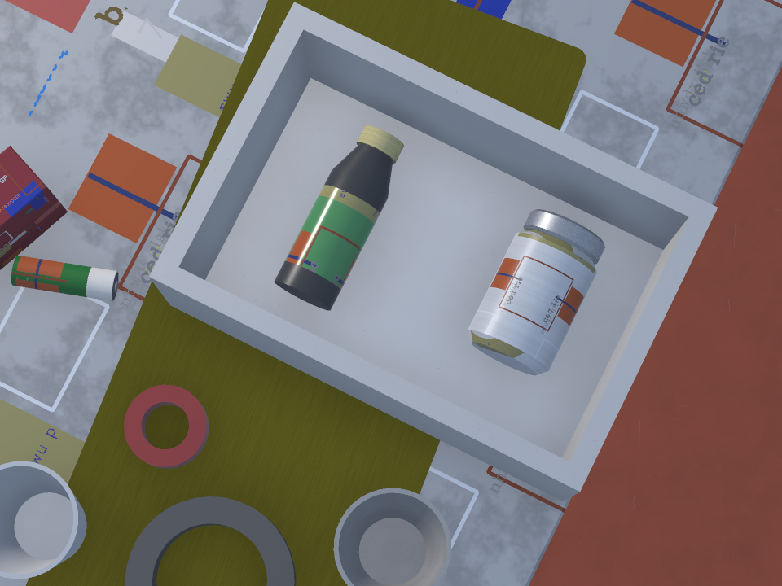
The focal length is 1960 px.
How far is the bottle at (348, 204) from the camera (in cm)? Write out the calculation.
Actual span ≈ 12.7 cm
Opposite edges: (300, 299), (386, 132)
Span in the image = √((386 − 300)² + (299 − 132)²) = 188 px
Depth = focal length × actual span ÷ span in the image = 1960 × 12.7 ÷ 188 = 132.4 cm
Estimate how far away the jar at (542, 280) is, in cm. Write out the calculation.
Actual span ≈ 10.6 cm
Opposite edges: (502, 362), (573, 220)
Span in the image = √((573 − 502)² + (362 − 220)²) = 159 px
Depth = focal length × actual span ÷ span in the image = 1960 × 10.6 ÷ 159 = 130.7 cm
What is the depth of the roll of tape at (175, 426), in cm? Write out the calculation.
Actual span ≈ 5.6 cm
Opposite edges: (124, 426), (208, 426)
Span in the image = 208 − 124 = 84 px
Depth = focal length × actual span ÷ span in the image = 1960 × 5.6 ÷ 84 = 130.7 cm
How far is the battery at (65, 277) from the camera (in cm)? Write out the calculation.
Actual span ≈ 7.2 cm
Opposite edges: (12, 269), (117, 286)
Span in the image = √((117 − 12)² + (286 − 269)²) = 106 px
Depth = focal length × actual span ÷ span in the image = 1960 × 7.2 ÷ 106 = 133.1 cm
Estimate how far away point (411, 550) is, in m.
1.318
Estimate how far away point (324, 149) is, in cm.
136.2
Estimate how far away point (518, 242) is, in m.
1.305
